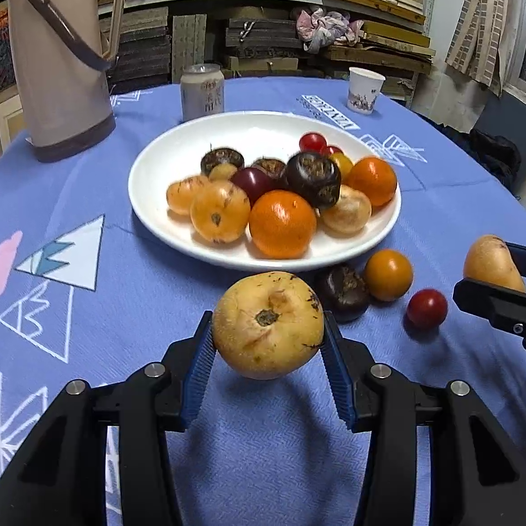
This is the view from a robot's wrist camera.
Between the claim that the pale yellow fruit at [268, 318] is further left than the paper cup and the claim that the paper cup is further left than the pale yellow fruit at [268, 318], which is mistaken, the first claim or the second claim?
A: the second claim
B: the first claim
A
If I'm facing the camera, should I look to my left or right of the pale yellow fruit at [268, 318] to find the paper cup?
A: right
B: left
B
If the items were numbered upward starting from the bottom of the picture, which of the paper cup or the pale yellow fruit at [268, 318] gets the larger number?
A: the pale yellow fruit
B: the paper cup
B
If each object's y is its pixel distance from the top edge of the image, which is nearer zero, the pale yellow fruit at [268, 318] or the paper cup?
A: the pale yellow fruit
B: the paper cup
B
